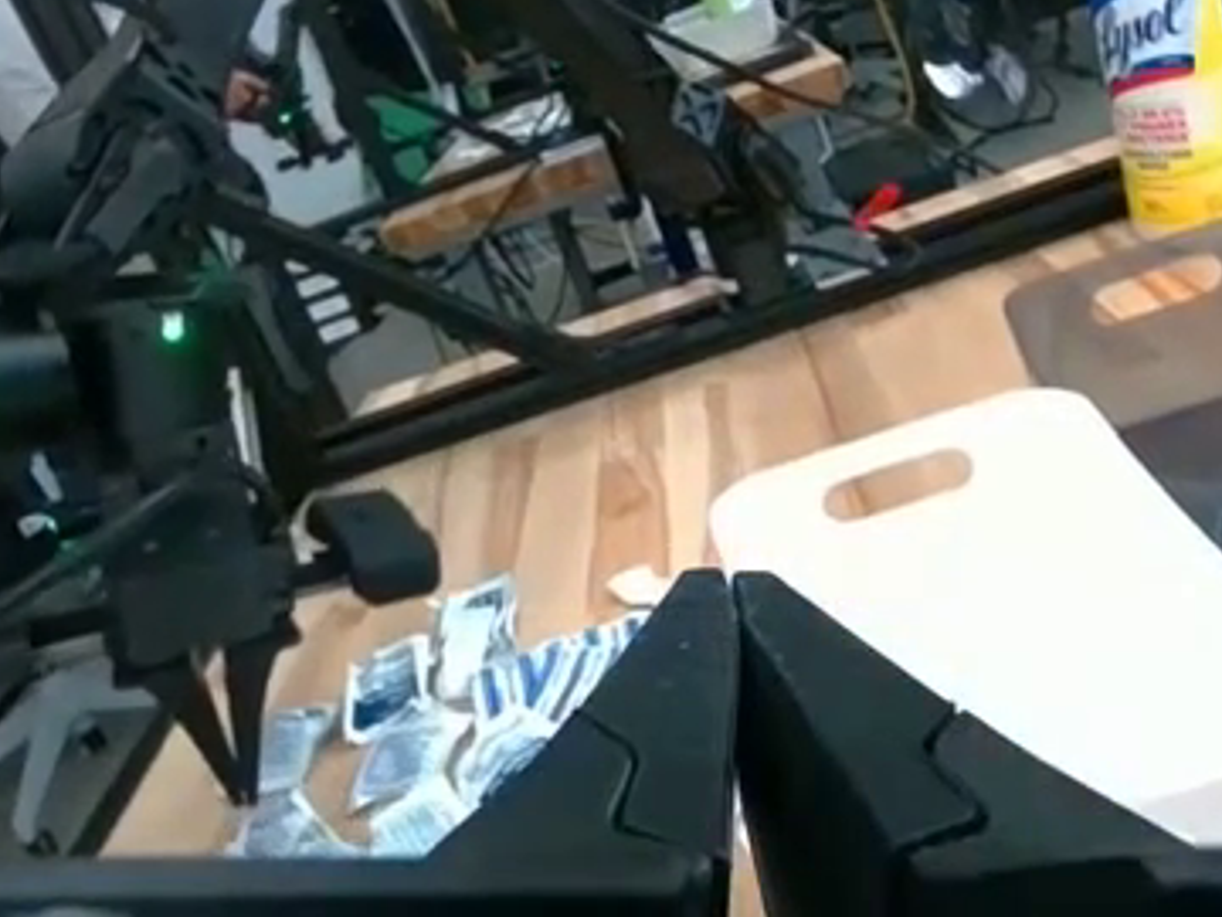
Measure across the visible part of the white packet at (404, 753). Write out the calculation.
True size ≈ 5.3 cm
Endpoints: (353, 782), (466, 720)
Size in pixels = sqrt((466 - 353)^2 + (782 - 720)^2) = 129 px
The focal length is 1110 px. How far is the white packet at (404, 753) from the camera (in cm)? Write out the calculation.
Distance from the camera = focal length * true size / size in pixels = 1110 * 5.3 / 129 = 45.6 cm
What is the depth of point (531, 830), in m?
0.060
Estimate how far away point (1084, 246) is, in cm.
71.9
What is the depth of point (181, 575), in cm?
40.6
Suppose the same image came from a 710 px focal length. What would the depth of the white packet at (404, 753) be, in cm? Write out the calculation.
Distance from the camera = focal length * true size / size in pixels = 710 * 5.3 / 129 = 29.2 cm
